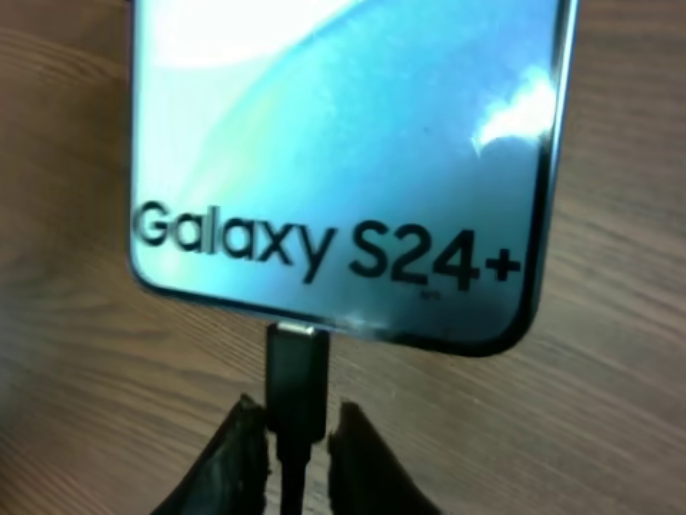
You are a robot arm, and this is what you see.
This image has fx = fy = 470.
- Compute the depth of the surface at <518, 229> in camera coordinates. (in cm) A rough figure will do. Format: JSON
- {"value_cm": 7}
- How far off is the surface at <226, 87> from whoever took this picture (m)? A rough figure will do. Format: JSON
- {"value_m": 0.08}
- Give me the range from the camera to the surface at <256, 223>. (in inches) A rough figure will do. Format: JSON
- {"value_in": 3}
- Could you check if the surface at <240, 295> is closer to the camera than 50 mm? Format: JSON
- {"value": false}
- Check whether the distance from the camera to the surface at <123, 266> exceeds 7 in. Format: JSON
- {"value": true}
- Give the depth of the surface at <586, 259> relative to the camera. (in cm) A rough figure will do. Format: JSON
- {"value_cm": 25}
